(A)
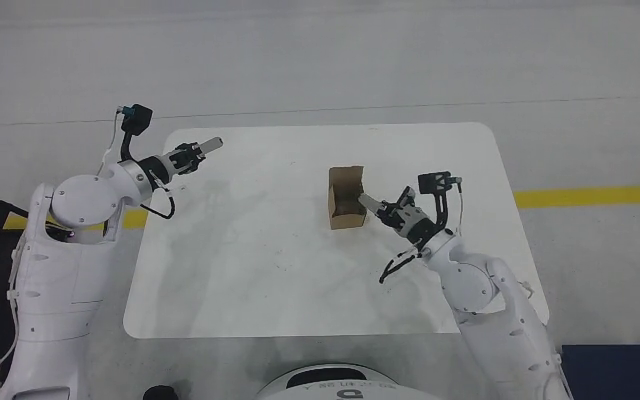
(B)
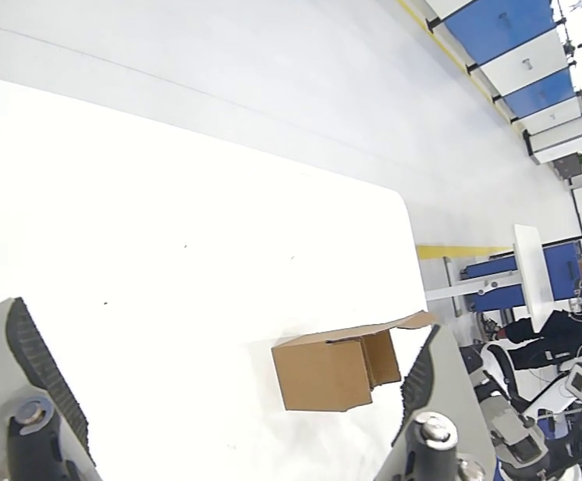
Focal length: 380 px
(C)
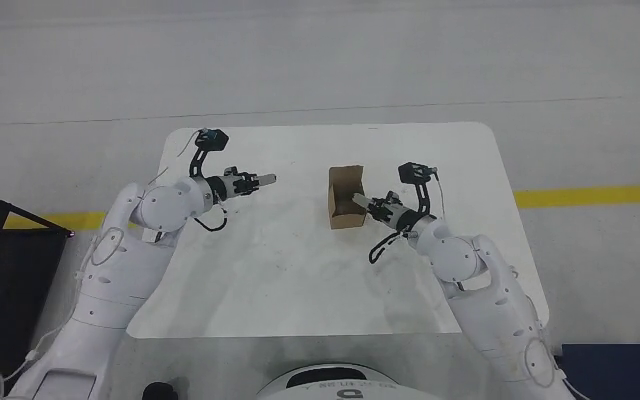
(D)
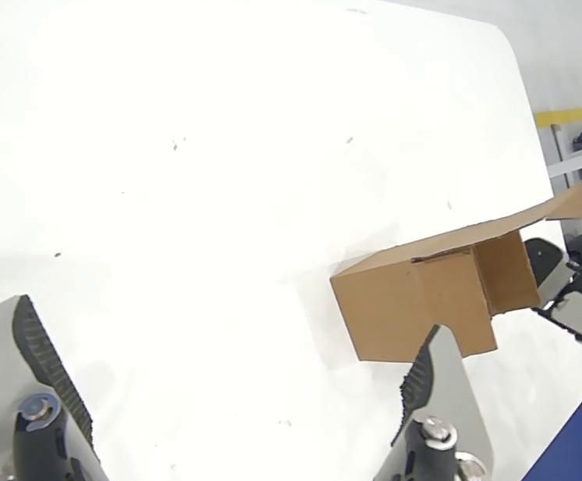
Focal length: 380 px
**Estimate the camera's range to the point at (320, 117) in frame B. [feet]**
The point at (320, 117) in frame B sits about 7.3ft away.

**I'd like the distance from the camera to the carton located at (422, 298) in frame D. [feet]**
Its depth is about 0.9ft.

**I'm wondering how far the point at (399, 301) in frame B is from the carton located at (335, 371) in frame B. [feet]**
1.3ft or so.

